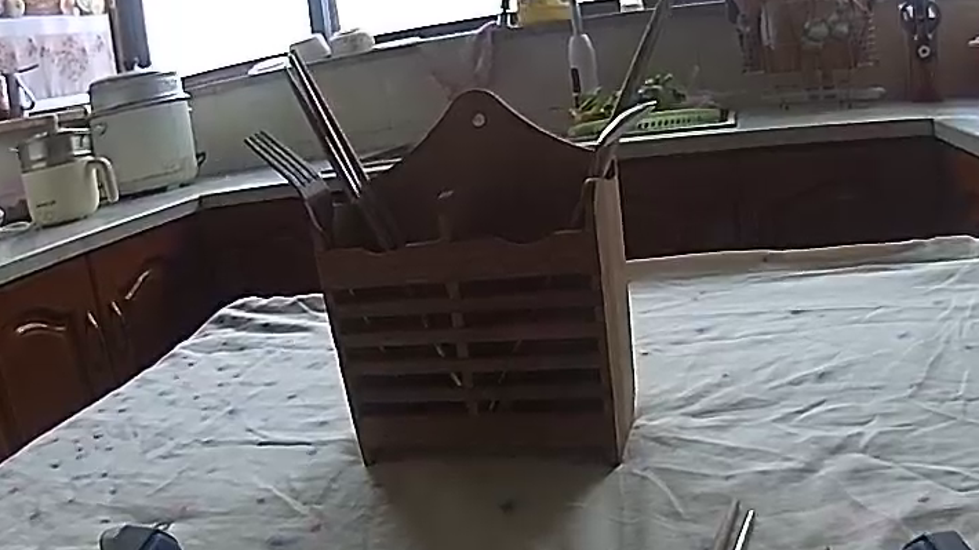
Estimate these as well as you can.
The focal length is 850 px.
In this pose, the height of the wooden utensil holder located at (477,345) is eleven centimetres.
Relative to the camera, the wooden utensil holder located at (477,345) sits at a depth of forty-two centimetres.
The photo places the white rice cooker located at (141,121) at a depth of one hundred ninety-one centimetres.
